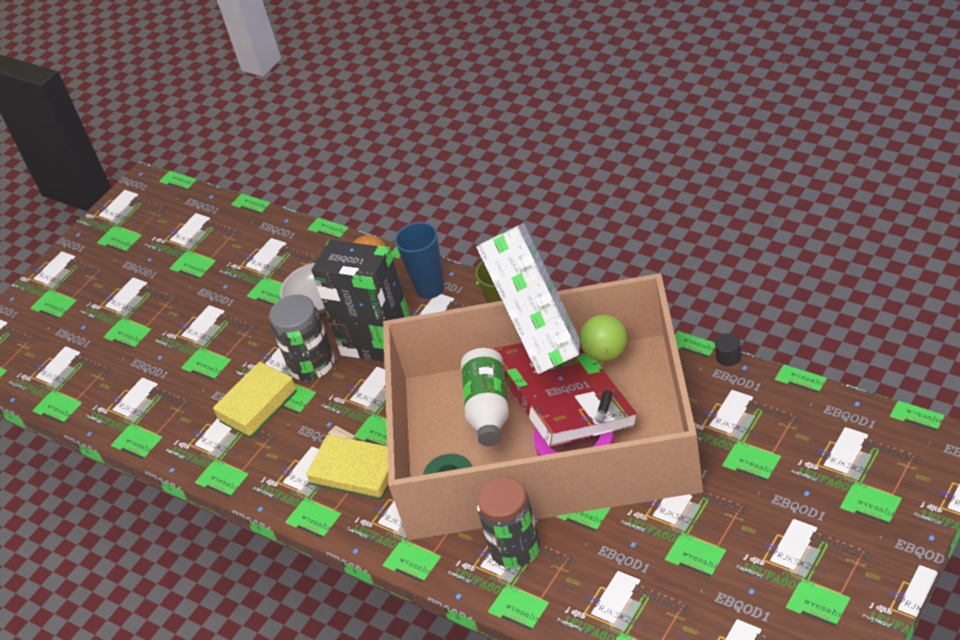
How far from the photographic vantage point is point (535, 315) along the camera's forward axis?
6.353 feet

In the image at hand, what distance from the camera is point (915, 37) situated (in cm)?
379.1

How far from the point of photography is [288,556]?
3.014 metres

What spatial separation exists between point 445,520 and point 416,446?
0.165 meters

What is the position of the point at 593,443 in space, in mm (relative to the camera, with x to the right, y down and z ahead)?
(157, 171, 2120)

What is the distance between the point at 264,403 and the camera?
2240mm

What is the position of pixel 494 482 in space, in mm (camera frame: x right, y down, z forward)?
(19, 207, 1957)

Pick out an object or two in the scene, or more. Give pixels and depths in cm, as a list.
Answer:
- box [359,295]: 220.3 cm
- bottle [484,394]: 203.8 cm

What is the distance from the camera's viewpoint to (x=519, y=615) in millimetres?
1951

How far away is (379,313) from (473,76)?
1889 millimetres

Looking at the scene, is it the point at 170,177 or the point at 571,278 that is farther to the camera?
the point at 571,278

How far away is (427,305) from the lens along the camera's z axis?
7.777 feet

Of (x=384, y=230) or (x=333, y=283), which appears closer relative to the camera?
(x=333, y=283)

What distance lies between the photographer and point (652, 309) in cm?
219.9

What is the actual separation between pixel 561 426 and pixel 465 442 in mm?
188

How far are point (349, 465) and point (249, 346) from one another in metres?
0.336

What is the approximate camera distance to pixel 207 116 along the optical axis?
4077 millimetres

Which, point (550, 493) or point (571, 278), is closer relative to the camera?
point (550, 493)
